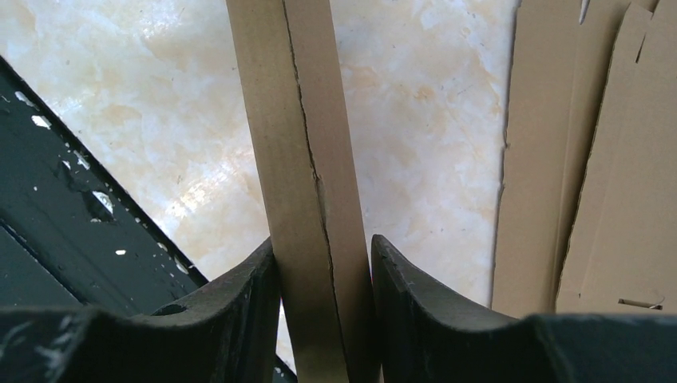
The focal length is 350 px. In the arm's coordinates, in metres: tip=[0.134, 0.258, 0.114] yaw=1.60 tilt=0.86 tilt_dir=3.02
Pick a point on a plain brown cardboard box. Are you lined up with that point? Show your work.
Plain brown cardboard box: at (621, 258)
Spot straight below the gripper: (329, 241)
Error right in the image ≈ 0.267 m
Error up in the image ≈ -0.038 m
Image right, in the arm's axes = (cos(yaw), sin(yaw)) = (cos(1.60), sin(1.60)) = (-0.029, 1.000)
Image up, in the arm's axes = (-sin(yaw), cos(yaw)) = (-1.000, -0.029)
Move = error right × image right + error up × image up = 0.267 × (-0.029, 1.000) + (-0.038) × (-1.000, -0.029) = (0.030, 0.268) m
New position = tip + move = (0.134, 0.258) + (0.030, 0.268) = (0.164, 0.526) m
Length of the move = √(0.030² + 0.268²) = 0.270 m
Lined up (within 0.02 m)? 0.270 ≥ 0.02, so no
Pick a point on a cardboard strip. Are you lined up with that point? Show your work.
Cardboard strip: at (283, 29)
Spot straight below the gripper: (329, 241)
Error right in the image ≈ -0.021 m
Error up in the image ≈ 0.069 m
Image right, in the arm's axes = (cos(yaw), sin(yaw)) = (cos(1.60), sin(1.60)) = (-0.029, 1.000)
Image up, in the arm's axes = (-sin(yaw), cos(yaw)) = (-1.000, -0.029)
Move = error right × image right + error up × image up = -0.021 × (-0.029, 1.000) + 0.069 × (-1.000, -0.029) = (-0.068, -0.023) m
New position = tip + move = (0.134, 0.258) + (-0.068, -0.023) = (0.066, 0.235) m
Length of the move = √((-0.068)² + (-0.023)²) = 0.072 m
Lined up (within 0.02 m)? 0.072 ≥ 0.02, so no
